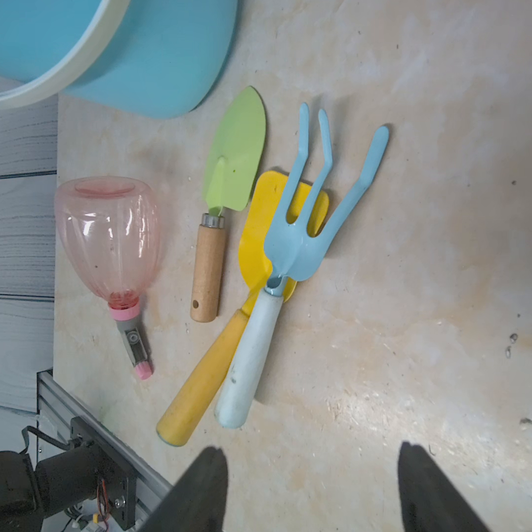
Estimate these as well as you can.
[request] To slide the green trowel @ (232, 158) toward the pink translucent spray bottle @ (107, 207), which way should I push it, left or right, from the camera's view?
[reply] Left
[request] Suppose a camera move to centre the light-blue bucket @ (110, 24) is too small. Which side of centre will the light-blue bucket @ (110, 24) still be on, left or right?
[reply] Left
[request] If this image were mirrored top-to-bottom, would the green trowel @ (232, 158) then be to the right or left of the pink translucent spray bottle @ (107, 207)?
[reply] Right
